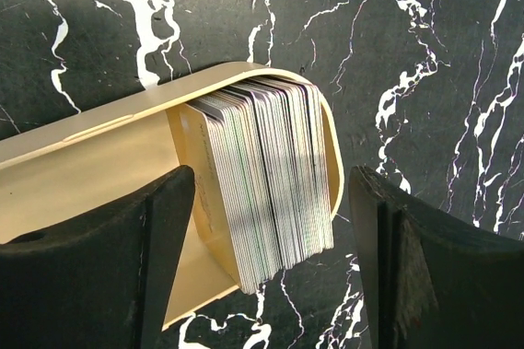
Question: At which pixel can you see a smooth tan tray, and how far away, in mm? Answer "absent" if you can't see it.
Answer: <87, 149>, 169 mm

